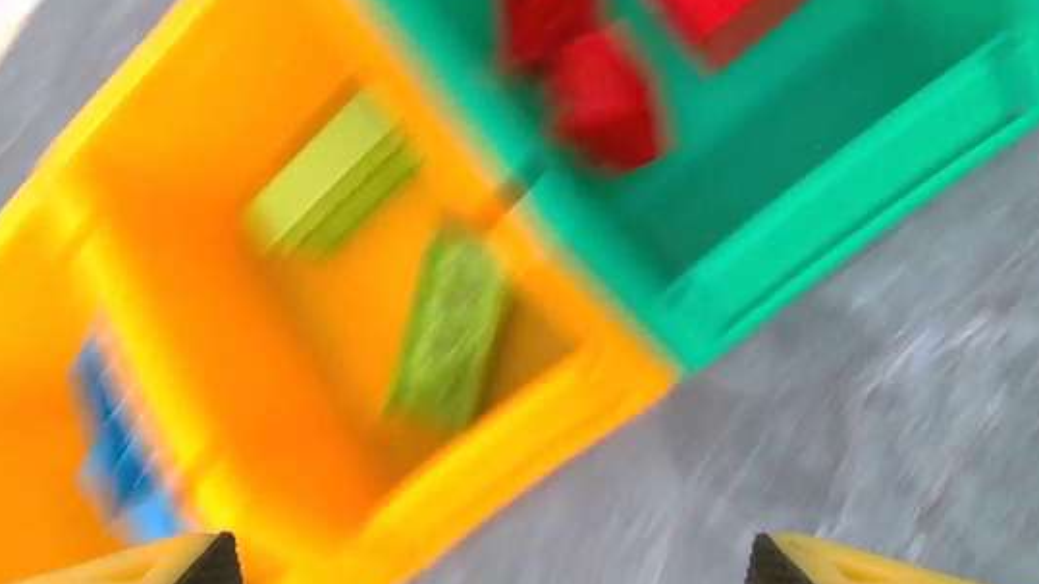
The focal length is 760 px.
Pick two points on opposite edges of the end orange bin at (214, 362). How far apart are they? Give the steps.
Physical size ≈ 18.0 cm
Edge pixels: (47, 157), (395, 582)
Size in pixels = √((395 - 47)² + (582 - 157)²) = 549 px
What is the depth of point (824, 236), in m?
0.192
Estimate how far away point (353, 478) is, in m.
0.255
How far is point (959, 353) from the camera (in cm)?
21.0
